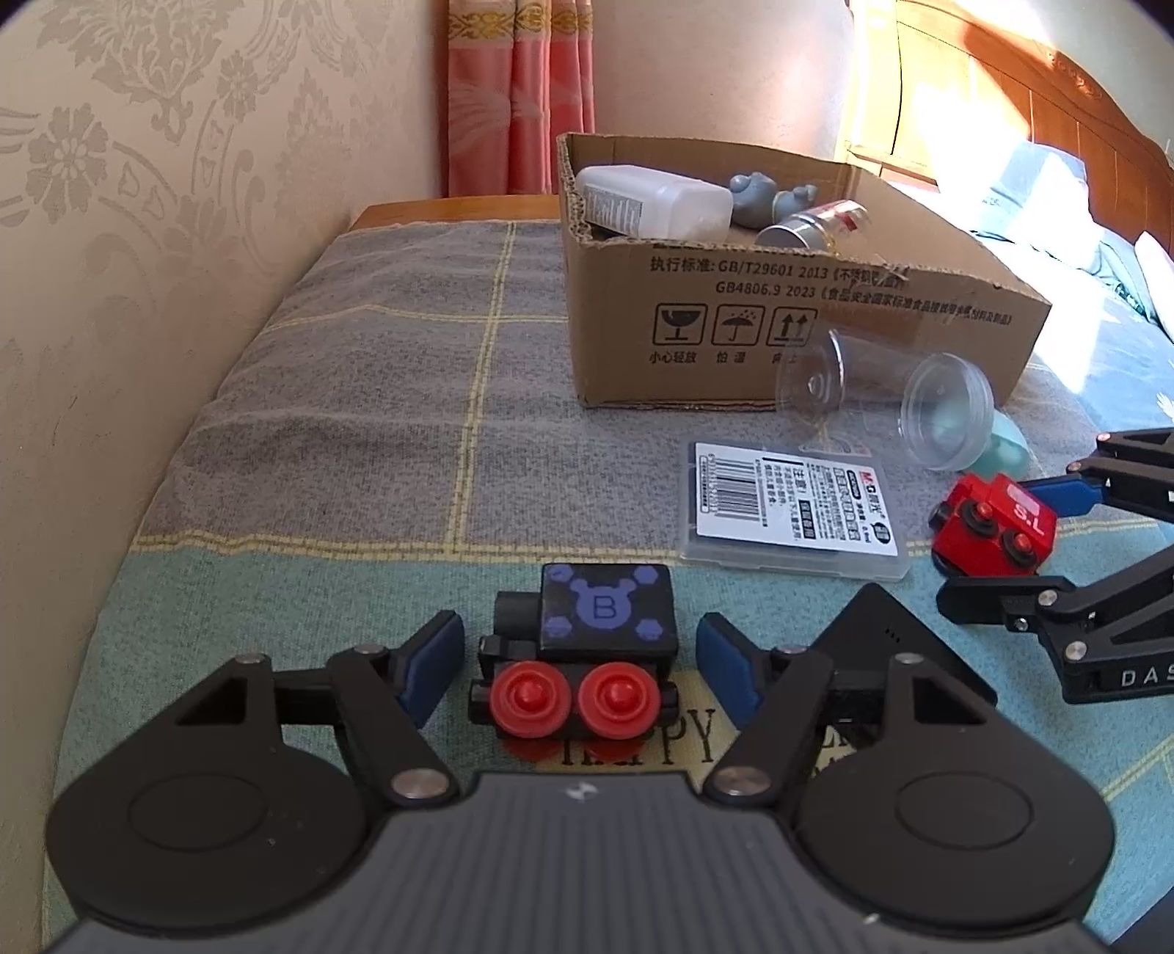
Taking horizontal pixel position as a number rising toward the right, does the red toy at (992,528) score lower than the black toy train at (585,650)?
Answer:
No.
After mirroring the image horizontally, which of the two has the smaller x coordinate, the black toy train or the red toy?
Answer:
The red toy.
